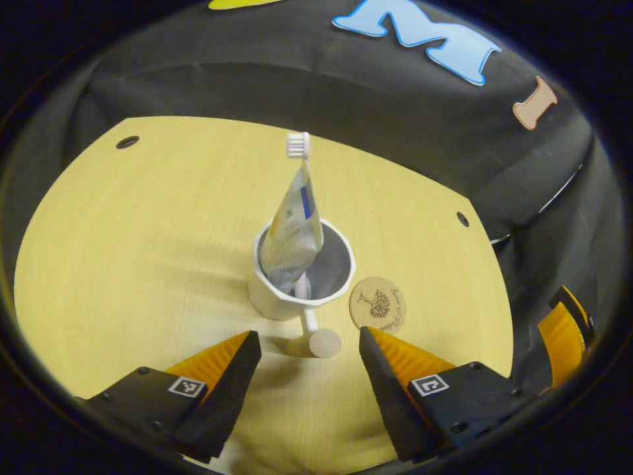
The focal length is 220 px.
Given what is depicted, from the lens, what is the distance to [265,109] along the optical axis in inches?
16.97

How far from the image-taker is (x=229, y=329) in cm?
19.9

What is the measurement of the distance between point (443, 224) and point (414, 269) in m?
0.22

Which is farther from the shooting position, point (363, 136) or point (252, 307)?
point (363, 136)

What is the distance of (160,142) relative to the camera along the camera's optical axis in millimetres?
323

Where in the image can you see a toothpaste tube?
(295,231)

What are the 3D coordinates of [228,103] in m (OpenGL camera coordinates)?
(-0.222, 0.395, -0.403)

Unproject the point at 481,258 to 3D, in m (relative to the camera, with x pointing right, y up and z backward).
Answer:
(0.476, -0.065, -0.468)

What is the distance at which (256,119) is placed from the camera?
45.6cm

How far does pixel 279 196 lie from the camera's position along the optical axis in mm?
334

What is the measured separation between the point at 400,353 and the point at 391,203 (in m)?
0.39

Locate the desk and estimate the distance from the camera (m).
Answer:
(140, 264), 0.196 m

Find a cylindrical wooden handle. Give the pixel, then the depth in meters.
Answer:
[321, 342], 0.131 meters

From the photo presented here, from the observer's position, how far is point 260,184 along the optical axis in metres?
0.34

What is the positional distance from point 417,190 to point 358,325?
0.44 meters

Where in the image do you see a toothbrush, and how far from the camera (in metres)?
(298,144), 0.136 metres

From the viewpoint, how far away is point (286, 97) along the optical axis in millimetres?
403

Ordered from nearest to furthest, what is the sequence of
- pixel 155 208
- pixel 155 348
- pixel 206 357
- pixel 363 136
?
1. pixel 206 357
2. pixel 155 348
3. pixel 155 208
4. pixel 363 136

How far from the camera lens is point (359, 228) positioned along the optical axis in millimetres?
355

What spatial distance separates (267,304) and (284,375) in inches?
4.32

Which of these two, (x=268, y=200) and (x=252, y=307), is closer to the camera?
(x=252, y=307)
